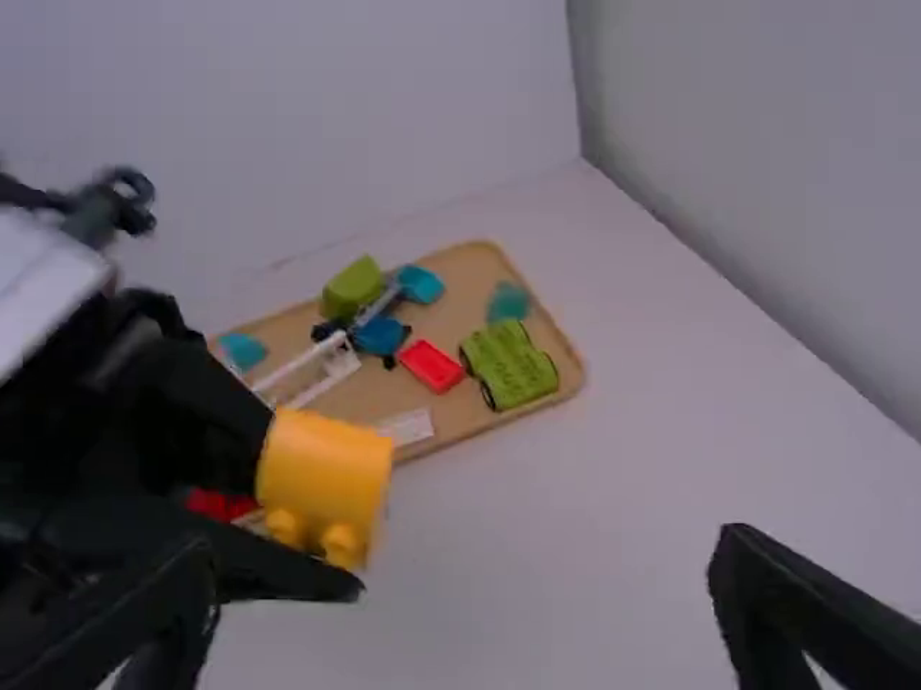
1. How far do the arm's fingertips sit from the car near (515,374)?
0.378 meters
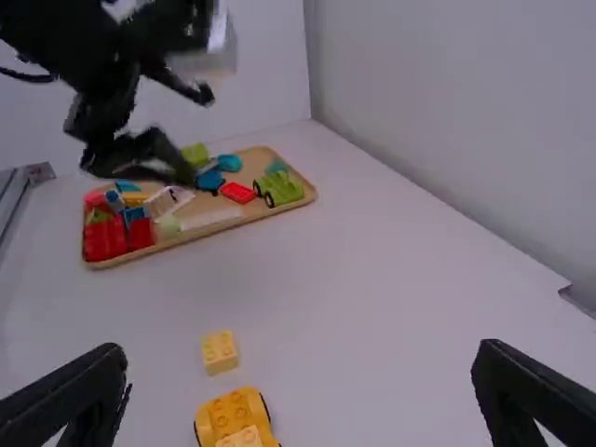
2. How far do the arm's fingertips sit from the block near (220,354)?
0.291 meters
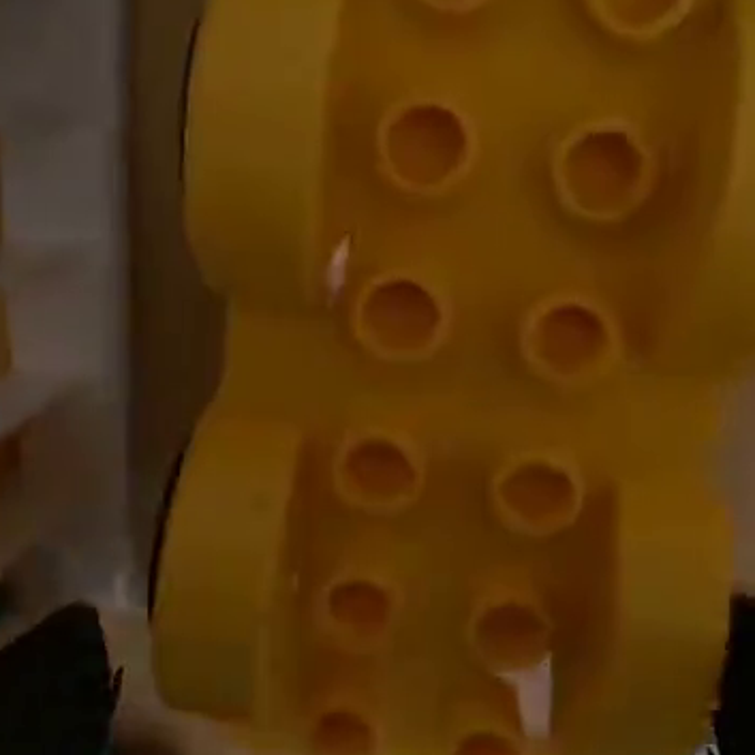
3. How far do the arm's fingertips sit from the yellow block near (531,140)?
0.058 meters
